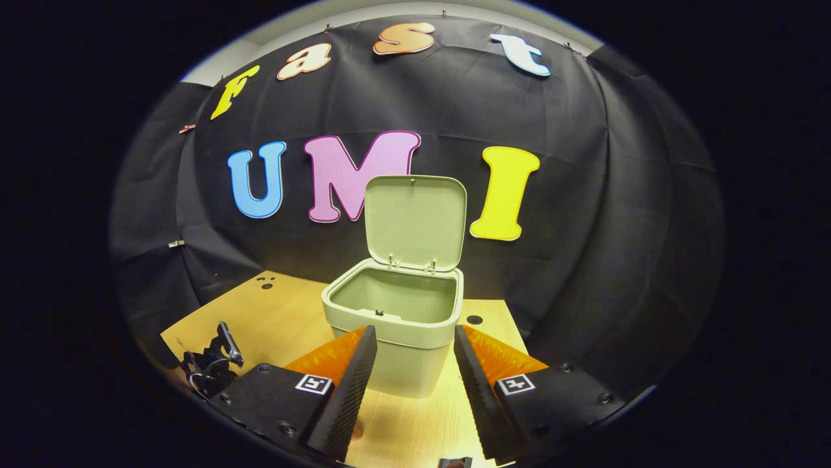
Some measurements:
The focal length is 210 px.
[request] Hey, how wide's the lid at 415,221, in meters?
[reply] Roughly 0.200 meters.
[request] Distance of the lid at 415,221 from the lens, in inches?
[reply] Roughly 14.9 inches.
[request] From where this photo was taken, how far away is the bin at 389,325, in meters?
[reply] Roughly 0.230 meters.
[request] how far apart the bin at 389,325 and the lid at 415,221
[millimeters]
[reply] Roughly 217 millimeters.
